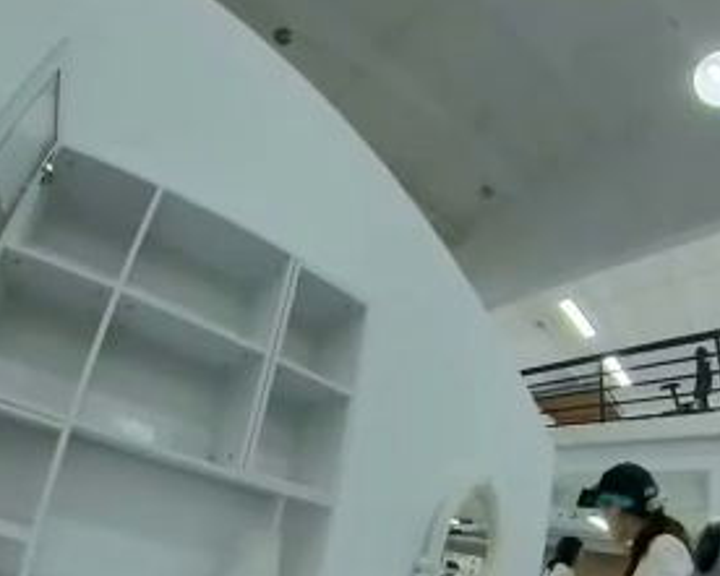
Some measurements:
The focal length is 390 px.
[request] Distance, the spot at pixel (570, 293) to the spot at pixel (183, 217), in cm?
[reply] roughly 552.1cm
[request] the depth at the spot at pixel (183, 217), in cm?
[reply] roughly 105.4cm
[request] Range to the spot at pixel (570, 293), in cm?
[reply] roughly 551.0cm
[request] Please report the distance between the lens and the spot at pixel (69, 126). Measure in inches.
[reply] roughly 43.2in
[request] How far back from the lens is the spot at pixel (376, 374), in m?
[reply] roughly 1.559m
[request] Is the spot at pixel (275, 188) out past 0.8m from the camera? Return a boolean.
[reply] true
